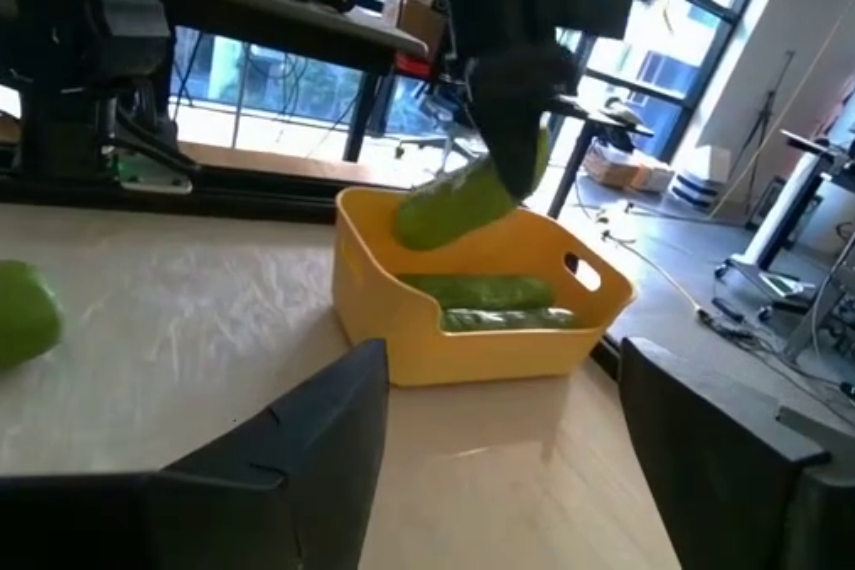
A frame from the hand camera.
fingertip distance (the green lime seen at (4, 314)): 10.3 inches
required lateral move for the green cucumber seen at (461, 319): left
